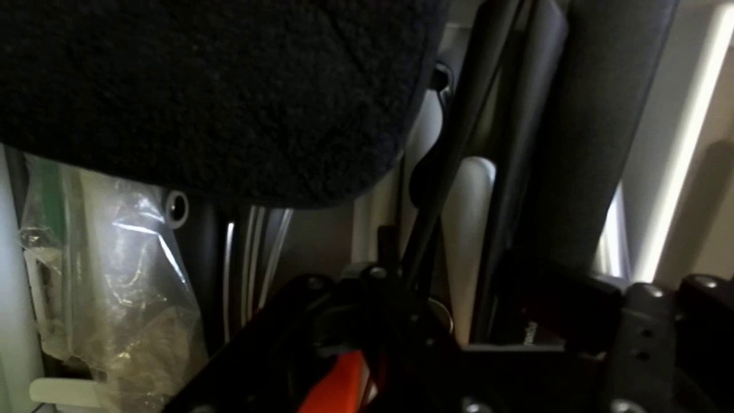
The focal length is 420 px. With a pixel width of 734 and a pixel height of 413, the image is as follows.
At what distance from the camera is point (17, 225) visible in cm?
20.6

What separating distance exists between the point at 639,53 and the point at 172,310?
18.8cm

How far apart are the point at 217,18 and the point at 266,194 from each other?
48 millimetres

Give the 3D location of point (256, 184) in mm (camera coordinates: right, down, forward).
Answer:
(-33, -6, 122)

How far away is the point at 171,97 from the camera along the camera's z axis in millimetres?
116

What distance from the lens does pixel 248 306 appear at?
0.603 ft

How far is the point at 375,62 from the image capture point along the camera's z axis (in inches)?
4.38

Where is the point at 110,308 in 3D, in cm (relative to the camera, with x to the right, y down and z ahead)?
(-10.7, 4.2, 17.3)

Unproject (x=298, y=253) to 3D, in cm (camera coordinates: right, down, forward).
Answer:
(-3.5, 2.2, 20.3)

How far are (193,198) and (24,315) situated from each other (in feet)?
0.409

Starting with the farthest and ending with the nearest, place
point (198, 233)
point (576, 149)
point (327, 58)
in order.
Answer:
1. point (198, 233)
2. point (576, 149)
3. point (327, 58)

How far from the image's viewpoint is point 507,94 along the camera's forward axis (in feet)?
0.469

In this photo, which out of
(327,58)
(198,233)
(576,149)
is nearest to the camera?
(327,58)

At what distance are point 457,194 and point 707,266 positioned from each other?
0.131 metres

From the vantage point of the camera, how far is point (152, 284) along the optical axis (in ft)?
0.555

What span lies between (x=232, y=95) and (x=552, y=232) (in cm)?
11.2

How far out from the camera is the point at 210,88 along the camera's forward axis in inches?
4.48

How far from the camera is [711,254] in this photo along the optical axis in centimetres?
19.4

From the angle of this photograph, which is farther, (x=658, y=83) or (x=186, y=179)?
(x=658, y=83)

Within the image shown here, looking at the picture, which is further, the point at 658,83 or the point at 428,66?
the point at 658,83

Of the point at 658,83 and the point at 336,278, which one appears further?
the point at 336,278

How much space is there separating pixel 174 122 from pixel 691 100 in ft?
0.562

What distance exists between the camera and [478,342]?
0.165 meters
